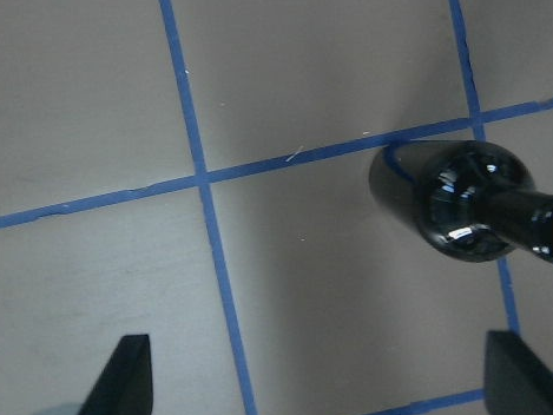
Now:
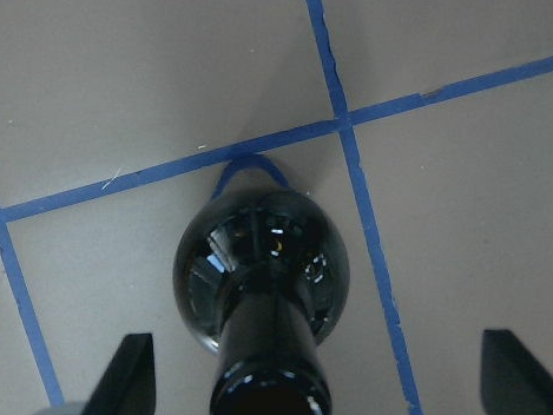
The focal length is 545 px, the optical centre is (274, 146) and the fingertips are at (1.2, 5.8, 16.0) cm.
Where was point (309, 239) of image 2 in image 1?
[514, 172]
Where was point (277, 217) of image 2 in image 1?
[487, 157]
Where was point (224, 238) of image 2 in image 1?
[453, 175]
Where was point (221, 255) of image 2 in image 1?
[452, 184]
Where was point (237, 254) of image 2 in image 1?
[467, 181]
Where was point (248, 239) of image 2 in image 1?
[470, 172]
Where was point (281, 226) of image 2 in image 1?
[492, 163]
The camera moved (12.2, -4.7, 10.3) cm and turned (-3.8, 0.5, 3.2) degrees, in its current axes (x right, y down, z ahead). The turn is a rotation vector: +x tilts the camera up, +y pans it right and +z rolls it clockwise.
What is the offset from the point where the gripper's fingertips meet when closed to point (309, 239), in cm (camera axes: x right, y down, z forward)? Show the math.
Same point in image 1: (514, 172)
Lens distortion: small
Without the rotation = (514, 172) rotated by (3.8, -0.5, -3.2) degrees = (508, 123)
Shift in x = 508 - 309 = 199 px
Pixels from centre = 508 - 274 = 234 px
Depth = (focal length * move right - pixels from centre * move ahead) / shift = (545 * 12.2 - 234 * 10.3) / 199 = (6649 - 2410.2) / 199 = 4238.8 / 199 = 21.3 cm
Right of the camera = (x - centre x) * depth / focal length = (309 - 274) * 21.3 / 545 = 1.4 cm
Down from the camera = (y - centre y) * depth / focal length = (239 - 146) * 21.3 / 545 = 3.6 cm
From the fingertips = (right, down, depth) - fingertips = (1.4, 3.6, 21.3) - (1.2, 5.8, 16.0) = (0.2, -2.2, 5.3) cm
Would closing now pinch that exact spot? no
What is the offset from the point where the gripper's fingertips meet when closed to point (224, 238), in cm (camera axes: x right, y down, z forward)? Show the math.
Same point in image 1: (453, 175)
Lens distortion: small
Without the rotation = (453, 175) rotated by (3.8, -0.5, -3.2) degrees = (448, 129)
Shift in x = 448 - 224 = 224 px
Pixels from centre = 448 - 274 = 174 px
Depth = (focal length * move right - pixels from centre * move ahead) / shift = (545 * 12.2 - 174 * 10.3) / 224 = (6649 - 1792.2) / 224 = 4856.8 / 224 = 21.7 cm
Right of the camera = (x - centre x) * depth / focal length = (224 - 274) * 21.7 / 545 = -2.0 cm
Down from the camera = (y - centre y) * depth / focal length = (238 - 146) * 21.7 / 545 = 3.7 cm
From the fingertips = (right, down, depth) - fingertips = (-2.0, 3.7, 21.7) - (1.2, 5.8, 16.0) = (-3.2, -2.1, 5.7) cm
Would closing now pinch that exact spot? no
